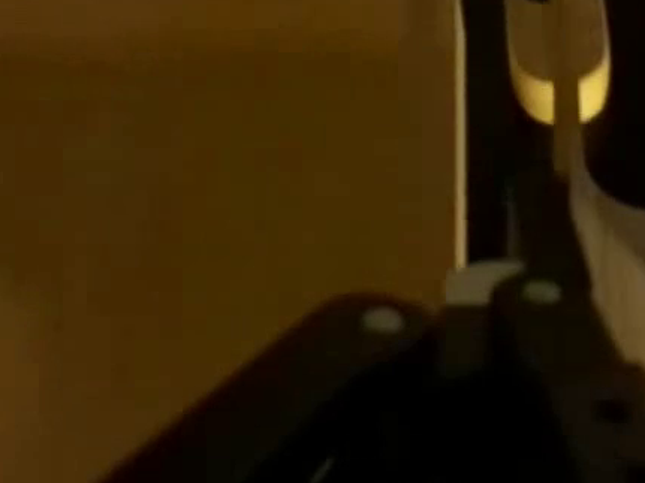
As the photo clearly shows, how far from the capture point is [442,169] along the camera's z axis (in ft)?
0.861

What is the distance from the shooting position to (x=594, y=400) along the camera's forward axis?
0.098 metres

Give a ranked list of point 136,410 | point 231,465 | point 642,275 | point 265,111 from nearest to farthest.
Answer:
point 231,465
point 642,275
point 136,410
point 265,111

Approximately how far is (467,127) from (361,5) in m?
0.047

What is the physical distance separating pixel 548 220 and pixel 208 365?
125 millimetres

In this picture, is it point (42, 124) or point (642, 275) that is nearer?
point (642, 275)

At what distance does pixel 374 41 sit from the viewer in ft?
0.921

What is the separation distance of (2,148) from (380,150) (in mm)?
96

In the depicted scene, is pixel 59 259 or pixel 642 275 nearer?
pixel 642 275

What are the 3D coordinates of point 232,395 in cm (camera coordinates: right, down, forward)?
(-0.8, 1.5, 11.0)

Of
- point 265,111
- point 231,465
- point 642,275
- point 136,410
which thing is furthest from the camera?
point 265,111

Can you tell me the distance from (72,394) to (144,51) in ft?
0.298

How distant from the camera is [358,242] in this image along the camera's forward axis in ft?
0.851

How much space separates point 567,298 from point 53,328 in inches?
6.57

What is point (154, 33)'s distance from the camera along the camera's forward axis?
29.4 centimetres

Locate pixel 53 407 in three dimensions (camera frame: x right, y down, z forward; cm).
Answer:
(-5.9, 3.7, 25.8)

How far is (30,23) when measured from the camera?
0.302 m

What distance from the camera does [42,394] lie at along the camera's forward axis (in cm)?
26.0

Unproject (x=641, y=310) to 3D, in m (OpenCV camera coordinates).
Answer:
(0.047, 0.010, 0.159)

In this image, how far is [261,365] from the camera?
0.377ft

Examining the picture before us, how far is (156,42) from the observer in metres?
0.292
